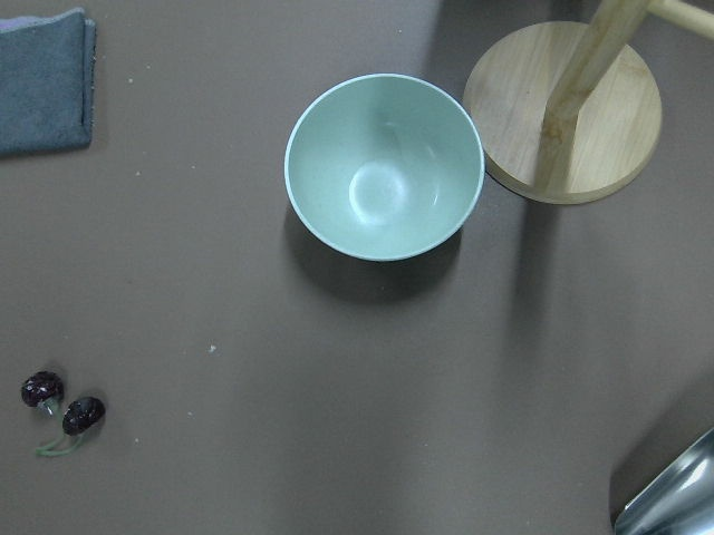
[request] Depth of the surface at (39, 154) from the viewer?
A: 10 inches B: 6 inches C: 29 inches D: 17 inches
[reply] D
[request] The surface at (331, 26) — depth?
A: 17 inches B: 8 inches C: 37 inches
[reply] A
[request] For this image, determine the depth of the surface at (237, 354).
A: 23 inches B: 10 inches C: 15 inches
[reply] C
[request] Depth reading at the surface at (176, 260)?
A: 16 inches B: 8 inches
[reply] A
[request] how far away is the surface at (131, 146) from the camera in this shot
A: 61 inches B: 32 inches C: 118 inches D: 17 inches
[reply] D
[request] How far back from the lens is the surface at (305, 232)?
A: 16 inches B: 8 inches
[reply] A
